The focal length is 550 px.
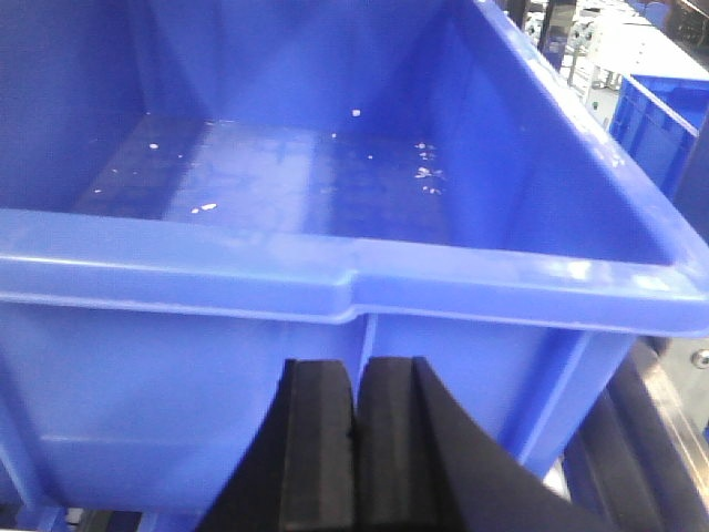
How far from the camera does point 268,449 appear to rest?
8.3cm

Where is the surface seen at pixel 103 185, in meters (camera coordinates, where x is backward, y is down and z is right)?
(-0.481, -0.054, -0.218)

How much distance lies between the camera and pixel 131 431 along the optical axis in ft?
0.691

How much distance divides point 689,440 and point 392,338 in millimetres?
267

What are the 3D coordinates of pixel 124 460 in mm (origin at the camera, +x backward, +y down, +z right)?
(-223, 86, -92)

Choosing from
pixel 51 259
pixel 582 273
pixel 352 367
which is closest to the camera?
pixel 51 259

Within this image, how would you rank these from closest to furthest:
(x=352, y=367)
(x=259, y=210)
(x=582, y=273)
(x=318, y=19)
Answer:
(x=582, y=273)
(x=352, y=367)
(x=259, y=210)
(x=318, y=19)

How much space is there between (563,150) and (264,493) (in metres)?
0.234

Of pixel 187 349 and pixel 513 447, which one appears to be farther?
pixel 513 447

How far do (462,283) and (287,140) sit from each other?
0.465 meters

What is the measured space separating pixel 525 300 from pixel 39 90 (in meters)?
0.380

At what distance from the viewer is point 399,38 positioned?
57.0cm

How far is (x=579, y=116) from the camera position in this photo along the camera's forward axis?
0.869 feet

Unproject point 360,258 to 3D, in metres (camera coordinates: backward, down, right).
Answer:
(-0.154, 0.003, 0.002)

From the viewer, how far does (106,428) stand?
0.688 feet

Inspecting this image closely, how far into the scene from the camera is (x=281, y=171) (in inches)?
21.09

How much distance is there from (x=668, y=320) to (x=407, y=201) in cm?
35.6

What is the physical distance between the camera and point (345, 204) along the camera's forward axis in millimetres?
496

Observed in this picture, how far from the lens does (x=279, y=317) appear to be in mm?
152

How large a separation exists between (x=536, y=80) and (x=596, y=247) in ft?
0.413

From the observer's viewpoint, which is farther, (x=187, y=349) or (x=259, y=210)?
(x=259, y=210)

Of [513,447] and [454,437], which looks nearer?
[454,437]

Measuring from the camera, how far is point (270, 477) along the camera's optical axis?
0.250 feet
